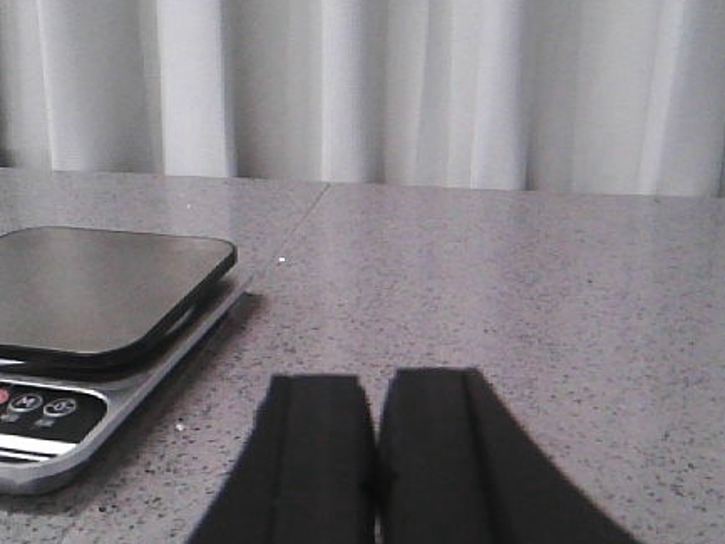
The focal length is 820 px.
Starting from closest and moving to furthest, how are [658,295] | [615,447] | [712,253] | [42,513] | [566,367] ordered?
1. [42,513]
2. [615,447]
3. [566,367]
4. [658,295]
5. [712,253]

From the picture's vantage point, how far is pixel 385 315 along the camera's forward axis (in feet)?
1.526

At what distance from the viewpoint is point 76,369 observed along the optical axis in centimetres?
35.4

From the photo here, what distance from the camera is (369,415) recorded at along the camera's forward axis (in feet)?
0.333

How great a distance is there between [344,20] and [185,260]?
348mm

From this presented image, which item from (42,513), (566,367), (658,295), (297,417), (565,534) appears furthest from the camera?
(658,295)

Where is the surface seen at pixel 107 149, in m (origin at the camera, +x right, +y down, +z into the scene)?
(-0.245, -0.118, 0.788)

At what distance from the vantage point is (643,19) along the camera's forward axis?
0.664m

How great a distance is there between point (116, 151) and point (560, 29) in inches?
16.86

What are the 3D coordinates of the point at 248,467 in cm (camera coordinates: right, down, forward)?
(-1.2, 2.1, 8.9)

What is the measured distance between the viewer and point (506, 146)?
2.352 feet

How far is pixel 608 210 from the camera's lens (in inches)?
25.95

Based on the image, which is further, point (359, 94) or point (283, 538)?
point (359, 94)

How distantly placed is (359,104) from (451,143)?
0.296 ft

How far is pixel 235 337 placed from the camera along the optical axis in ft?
1.431

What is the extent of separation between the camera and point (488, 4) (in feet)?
2.215

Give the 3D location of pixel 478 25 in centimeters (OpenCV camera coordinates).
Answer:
(9.9, -21.0, 69.4)

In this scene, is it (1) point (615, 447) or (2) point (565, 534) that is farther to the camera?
(1) point (615, 447)

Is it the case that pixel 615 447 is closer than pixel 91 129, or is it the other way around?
pixel 615 447

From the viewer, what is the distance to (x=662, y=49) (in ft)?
2.165

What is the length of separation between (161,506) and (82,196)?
42.4 cm

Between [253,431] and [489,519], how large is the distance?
0.029 metres

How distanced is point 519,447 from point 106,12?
0.748m
